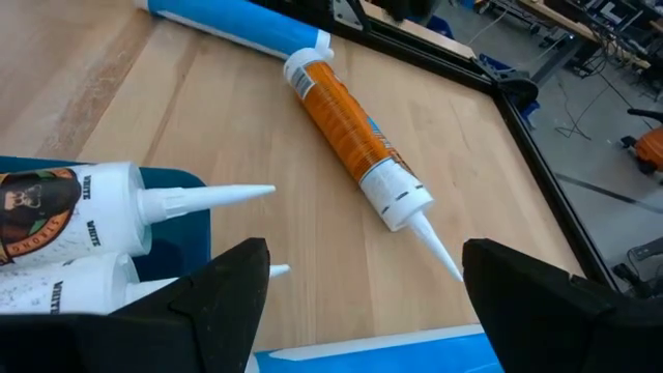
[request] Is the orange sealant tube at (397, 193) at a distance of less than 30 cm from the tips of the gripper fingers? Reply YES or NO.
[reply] YES
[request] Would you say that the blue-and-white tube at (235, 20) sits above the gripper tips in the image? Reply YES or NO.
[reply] YES
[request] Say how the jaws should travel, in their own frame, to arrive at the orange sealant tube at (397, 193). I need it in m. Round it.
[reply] 0.04 m to the right, then 0.05 m down, then 0.17 m forward
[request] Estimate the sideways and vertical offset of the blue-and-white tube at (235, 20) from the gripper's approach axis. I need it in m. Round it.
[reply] 0.12 m to the left, then 0.10 m up
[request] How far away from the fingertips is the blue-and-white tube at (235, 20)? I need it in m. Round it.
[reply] 0.34 m
